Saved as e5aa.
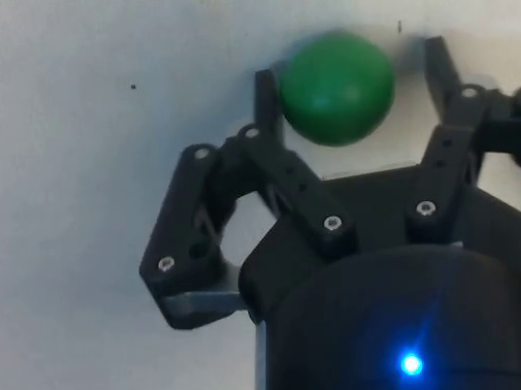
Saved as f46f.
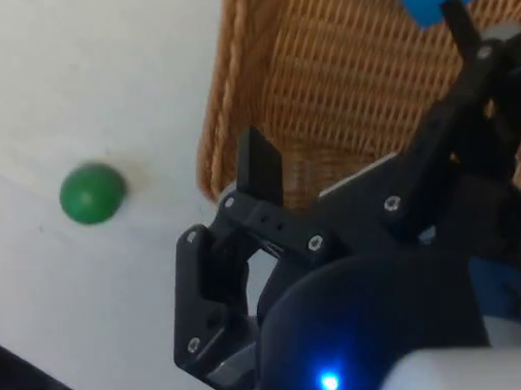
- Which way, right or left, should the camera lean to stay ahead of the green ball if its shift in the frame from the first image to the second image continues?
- left
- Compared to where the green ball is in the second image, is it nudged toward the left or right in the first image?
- right
